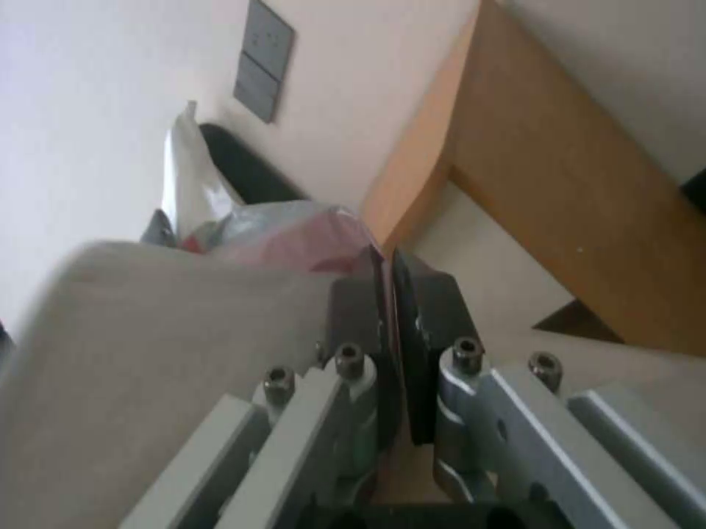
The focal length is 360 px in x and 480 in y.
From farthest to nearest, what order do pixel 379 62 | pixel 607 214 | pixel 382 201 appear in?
pixel 379 62 → pixel 382 201 → pixel 607 214

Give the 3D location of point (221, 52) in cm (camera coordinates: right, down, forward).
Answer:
(-26.6, -32.2, 71.7)

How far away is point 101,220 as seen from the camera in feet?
3.98

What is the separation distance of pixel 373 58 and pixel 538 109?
29.8 centimetres

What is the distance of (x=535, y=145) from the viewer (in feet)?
1.25

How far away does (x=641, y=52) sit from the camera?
48.4 cm

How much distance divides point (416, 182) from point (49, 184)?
1.41 m

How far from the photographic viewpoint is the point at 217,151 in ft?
2.69

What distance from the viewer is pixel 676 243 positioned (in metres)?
0.45

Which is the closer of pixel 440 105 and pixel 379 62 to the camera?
pixel 440 105

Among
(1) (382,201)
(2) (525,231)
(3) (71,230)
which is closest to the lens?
(2) (525,231)

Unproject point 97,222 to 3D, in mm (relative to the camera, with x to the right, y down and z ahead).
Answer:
(-895, -110, 1239)

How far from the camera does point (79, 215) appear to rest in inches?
49.25

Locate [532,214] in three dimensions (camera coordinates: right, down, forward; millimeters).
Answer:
(164, -35, 326)

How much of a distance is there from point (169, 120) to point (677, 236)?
989 mm

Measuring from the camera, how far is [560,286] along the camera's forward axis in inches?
12.93

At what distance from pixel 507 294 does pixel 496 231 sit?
0.06m

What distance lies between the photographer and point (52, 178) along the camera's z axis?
117.8 centimetres

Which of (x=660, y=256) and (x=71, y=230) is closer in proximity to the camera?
(x=660, y=256)

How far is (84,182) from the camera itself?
1.12 meters

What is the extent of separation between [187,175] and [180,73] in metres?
0.17

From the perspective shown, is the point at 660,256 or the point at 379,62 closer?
the point at 660,256

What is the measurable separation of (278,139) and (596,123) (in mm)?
586
